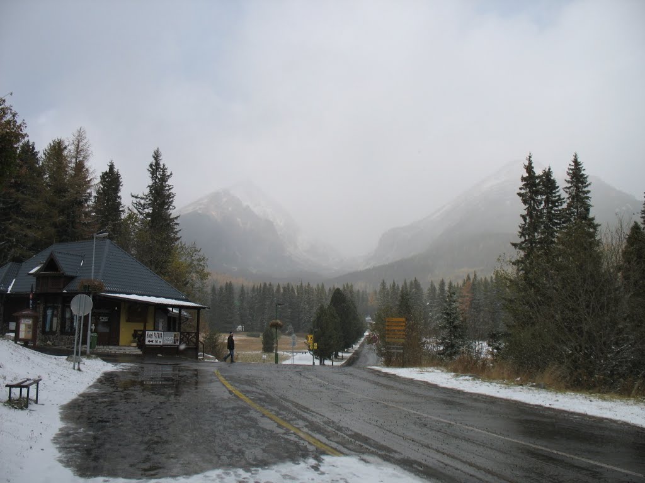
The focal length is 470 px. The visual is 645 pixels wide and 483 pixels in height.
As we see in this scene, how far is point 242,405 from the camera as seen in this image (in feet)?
33.6

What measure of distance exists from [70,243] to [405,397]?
106ft

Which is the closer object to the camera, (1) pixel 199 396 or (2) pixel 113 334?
(1) pixel 199 396

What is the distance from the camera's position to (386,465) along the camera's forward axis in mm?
5930

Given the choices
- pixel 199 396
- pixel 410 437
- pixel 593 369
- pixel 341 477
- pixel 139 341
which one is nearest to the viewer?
pixel 341 477

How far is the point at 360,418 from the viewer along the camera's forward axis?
9156 mm

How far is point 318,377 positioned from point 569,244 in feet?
33.8

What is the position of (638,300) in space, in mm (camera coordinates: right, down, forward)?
(10393, 1938, 15375)

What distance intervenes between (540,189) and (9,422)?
32.9 m

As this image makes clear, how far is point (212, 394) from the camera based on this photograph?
39.0 ft

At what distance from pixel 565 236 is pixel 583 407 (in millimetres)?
7799

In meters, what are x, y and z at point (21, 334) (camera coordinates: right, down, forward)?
(-16.82, 5.23, 26.14)

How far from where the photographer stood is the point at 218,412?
9336 millimetres

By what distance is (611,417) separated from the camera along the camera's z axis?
10.2 metres

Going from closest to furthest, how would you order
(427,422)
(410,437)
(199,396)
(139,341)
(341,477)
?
1. (341,477)
2. (410,437)
3. (427,422)
4. (199,396)
5. (139,341)

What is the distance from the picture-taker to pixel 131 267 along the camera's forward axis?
112 feet

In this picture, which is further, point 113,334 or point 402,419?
point 113,334

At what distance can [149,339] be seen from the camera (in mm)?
28859

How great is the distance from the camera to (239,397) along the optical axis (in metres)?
11.5

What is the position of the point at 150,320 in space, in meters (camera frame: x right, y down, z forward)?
(-11.97, 5.51, 32.59)

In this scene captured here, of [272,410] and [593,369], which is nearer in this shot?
[272,410]

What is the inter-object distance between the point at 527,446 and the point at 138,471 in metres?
5.74

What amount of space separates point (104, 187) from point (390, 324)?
42.4 m
